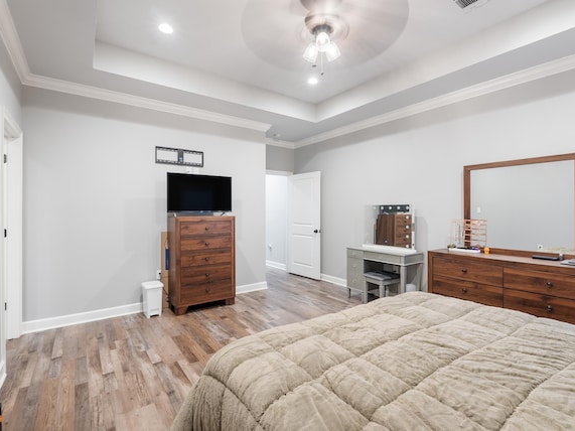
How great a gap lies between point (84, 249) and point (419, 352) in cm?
368

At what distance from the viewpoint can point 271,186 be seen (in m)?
7.11

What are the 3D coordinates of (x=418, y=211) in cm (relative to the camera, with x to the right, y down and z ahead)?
(179, -5, 412)

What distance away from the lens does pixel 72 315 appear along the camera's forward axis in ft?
11.2

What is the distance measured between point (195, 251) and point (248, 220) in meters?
1.20

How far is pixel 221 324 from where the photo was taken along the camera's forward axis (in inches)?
134

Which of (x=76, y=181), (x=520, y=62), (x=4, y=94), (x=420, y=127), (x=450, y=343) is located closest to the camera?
(x=450, y=343)

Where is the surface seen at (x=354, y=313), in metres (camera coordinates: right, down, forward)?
(0.40, 0.59, 1.80)

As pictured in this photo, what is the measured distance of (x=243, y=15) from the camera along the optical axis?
2.64 m

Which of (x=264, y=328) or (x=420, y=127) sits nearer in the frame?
(x=264, y=328)

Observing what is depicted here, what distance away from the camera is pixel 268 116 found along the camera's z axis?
444 cm

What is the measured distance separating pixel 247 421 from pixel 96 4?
2.81 meters

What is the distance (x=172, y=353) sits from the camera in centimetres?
269

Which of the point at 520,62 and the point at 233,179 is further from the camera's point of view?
the point at 233,179

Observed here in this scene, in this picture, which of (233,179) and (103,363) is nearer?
(103,363)

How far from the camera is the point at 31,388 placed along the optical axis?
2.17 meters

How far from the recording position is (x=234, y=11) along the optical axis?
259 centimetres

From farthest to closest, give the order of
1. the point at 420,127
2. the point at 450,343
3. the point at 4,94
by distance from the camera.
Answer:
the point at 420,127 > the point at 4,94 > the point at 450,343

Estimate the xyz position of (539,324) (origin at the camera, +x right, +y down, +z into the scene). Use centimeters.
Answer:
(137, 59, 164)

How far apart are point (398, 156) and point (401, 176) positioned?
30cm

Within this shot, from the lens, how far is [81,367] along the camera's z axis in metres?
2.47

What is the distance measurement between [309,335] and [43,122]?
3.68 meters

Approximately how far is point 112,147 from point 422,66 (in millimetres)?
3745
